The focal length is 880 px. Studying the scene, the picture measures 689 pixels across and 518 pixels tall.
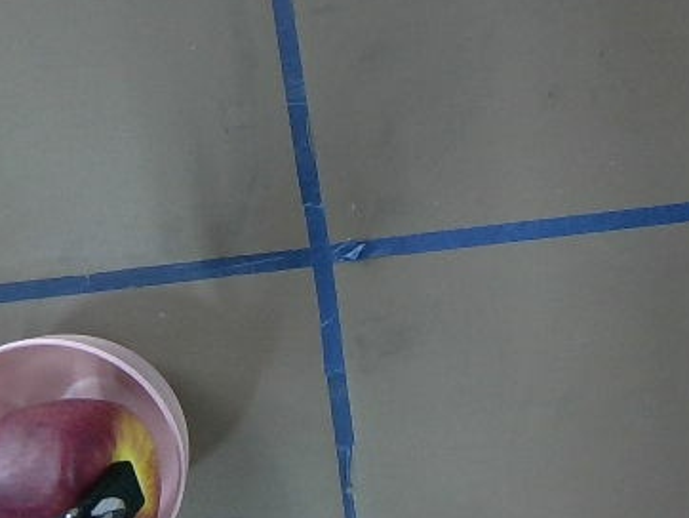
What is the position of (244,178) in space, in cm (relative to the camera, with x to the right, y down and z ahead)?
(-4.9, -4.0, 44.5)

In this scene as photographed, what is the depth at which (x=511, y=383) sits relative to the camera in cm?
45.0

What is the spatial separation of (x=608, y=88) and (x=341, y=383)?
20.0 cm

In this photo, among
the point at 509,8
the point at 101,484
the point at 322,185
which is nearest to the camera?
the point at 101,484

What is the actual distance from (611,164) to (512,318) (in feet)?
0.302

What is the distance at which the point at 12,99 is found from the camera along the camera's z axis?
45.0 centimetres

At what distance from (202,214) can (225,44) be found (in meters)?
0.084

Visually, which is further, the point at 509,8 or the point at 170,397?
the point at 170,397

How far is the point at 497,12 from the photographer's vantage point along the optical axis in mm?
415

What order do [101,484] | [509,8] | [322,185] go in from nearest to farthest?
1. [101,484]
2. [509,8]
3. [322,185]

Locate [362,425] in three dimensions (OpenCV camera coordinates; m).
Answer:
(0.010, 0.086, 0.464)

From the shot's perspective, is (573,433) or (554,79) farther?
(573,433)

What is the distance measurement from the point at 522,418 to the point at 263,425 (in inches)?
5.28

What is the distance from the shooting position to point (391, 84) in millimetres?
427

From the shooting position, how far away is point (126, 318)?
0.466 m

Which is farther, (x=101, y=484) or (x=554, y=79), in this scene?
(x=554, y=79)

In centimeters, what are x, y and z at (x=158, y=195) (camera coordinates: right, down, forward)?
(-9.1, -3.2, 45.1)

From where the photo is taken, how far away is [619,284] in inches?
17.09

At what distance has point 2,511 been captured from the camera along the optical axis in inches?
14.65

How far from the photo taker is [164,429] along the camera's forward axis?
0.442 metres

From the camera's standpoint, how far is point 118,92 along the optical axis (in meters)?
0.443

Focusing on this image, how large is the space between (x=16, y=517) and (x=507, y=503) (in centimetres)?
23.5

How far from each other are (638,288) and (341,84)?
180mm
